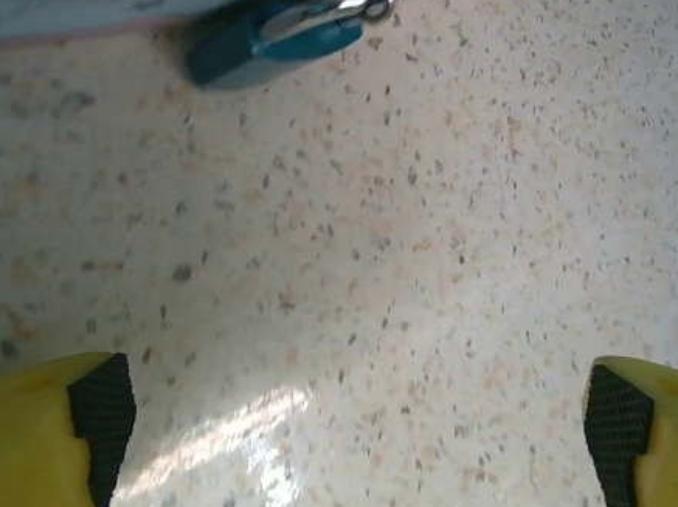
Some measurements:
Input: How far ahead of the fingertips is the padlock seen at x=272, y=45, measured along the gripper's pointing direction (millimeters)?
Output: Still 29 millimeters.
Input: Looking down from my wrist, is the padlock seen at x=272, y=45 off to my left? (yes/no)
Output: yes
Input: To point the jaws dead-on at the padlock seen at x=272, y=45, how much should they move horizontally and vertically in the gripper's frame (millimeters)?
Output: Move 14 millimeters left and 45 millimeters up.
